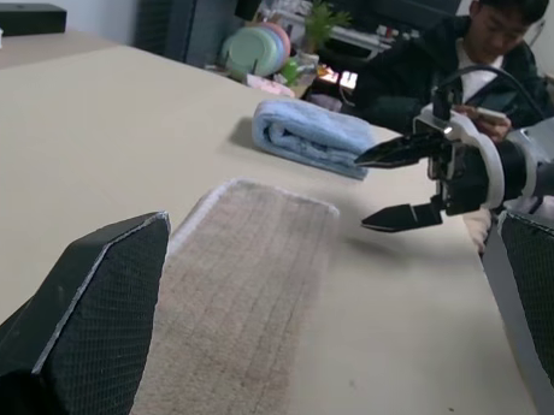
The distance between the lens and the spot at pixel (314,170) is 55.5 cm.
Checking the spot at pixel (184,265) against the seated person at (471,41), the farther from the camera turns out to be the seated person at (471,41).
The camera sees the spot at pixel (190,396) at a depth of 22.8 cm.
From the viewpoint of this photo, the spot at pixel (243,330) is 27.9 cm away.
